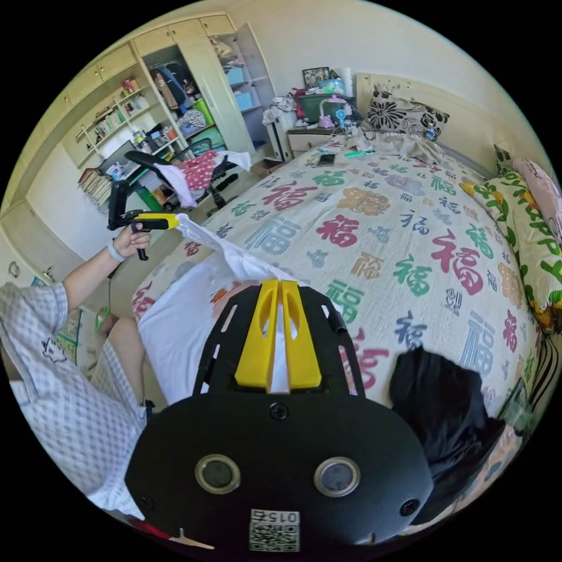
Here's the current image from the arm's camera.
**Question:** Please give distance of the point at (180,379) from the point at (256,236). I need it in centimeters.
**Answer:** 47.3 cm

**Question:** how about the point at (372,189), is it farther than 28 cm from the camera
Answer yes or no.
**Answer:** yes

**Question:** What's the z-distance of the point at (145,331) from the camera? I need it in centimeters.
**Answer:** 42.9 cm

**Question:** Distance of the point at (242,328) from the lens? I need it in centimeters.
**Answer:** 7.9 cm

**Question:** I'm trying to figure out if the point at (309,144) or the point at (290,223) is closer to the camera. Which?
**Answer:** the point at (290,223)

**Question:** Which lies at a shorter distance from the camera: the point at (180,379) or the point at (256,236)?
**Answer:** the point at (180,379)

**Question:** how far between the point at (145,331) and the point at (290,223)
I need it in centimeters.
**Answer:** 60.6 cm

